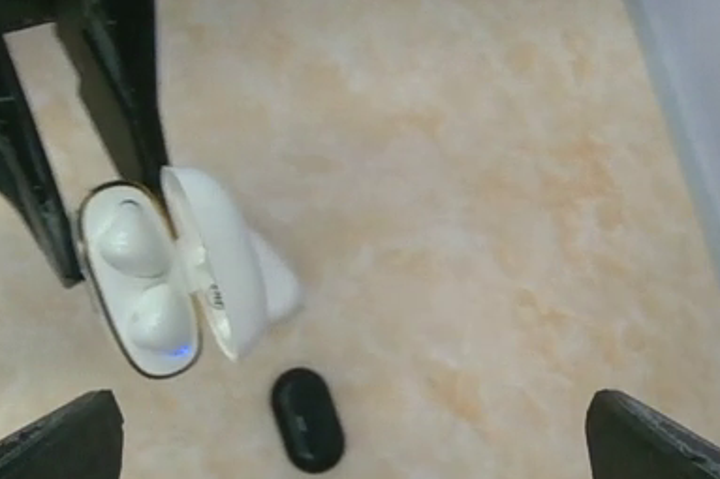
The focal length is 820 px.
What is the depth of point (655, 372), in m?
0.616
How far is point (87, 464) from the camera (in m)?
0.128
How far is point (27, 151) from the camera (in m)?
0.196
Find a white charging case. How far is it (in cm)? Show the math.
Location: (190, 265)
Opposite edges: (101, 307), (253, 231)
Size in pixels = √((253 - 101)² + (307 - 231)²) = 170 px
Physical size ≈ 4.2 cm
Depth = focal length × physical size / size in pixels = 820 × 4.2 / 170 = 20.3 cm
